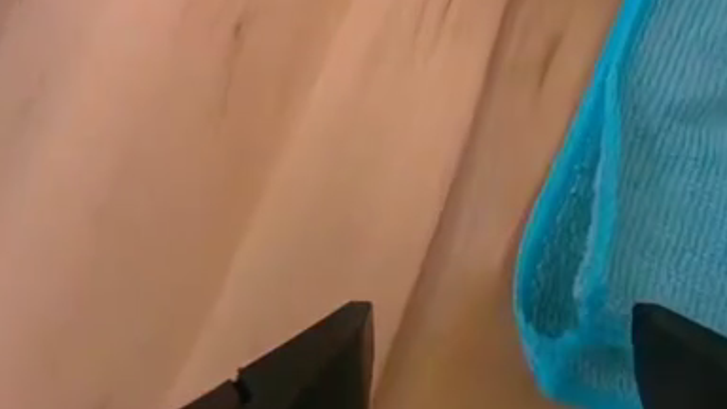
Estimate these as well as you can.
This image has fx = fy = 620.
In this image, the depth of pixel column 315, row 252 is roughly 12cm.
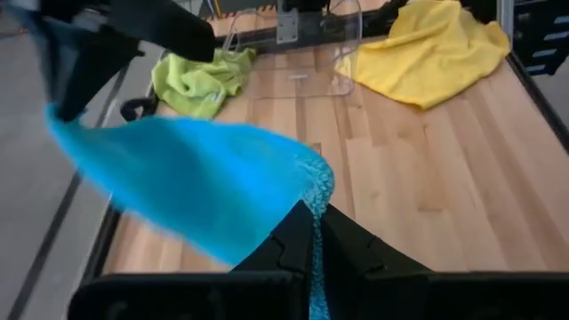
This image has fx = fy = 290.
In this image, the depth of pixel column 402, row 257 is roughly 6cm.
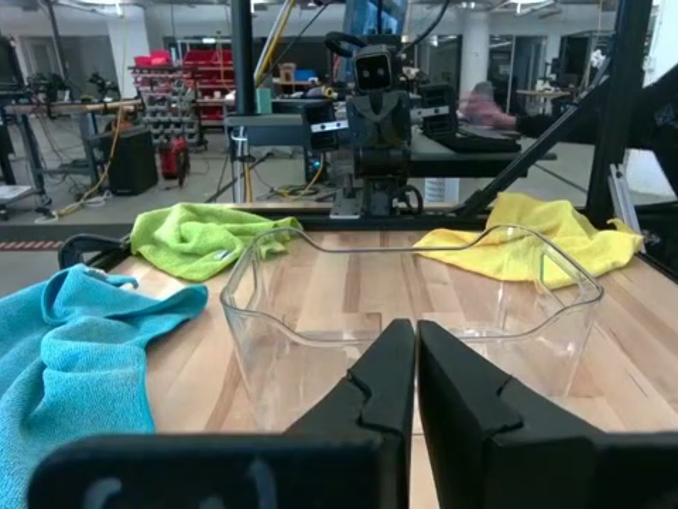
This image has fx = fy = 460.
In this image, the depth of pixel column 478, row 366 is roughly 8cm.
